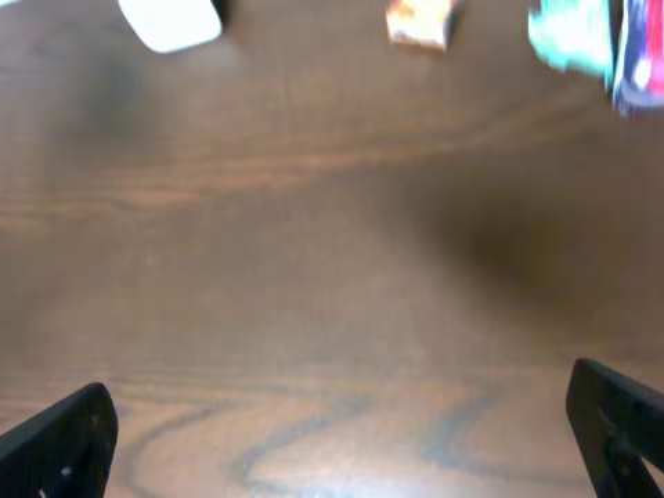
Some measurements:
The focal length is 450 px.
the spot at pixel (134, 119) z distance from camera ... 0.462 metres
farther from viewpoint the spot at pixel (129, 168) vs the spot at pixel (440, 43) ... The spot at pixel (129, 168)
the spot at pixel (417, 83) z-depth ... 0.389 metres
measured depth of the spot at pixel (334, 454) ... 0.308 metres
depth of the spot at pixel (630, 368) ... 0.280 metres
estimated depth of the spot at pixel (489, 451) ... 0.285 metres
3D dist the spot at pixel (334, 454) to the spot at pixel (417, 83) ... 0.305 metres
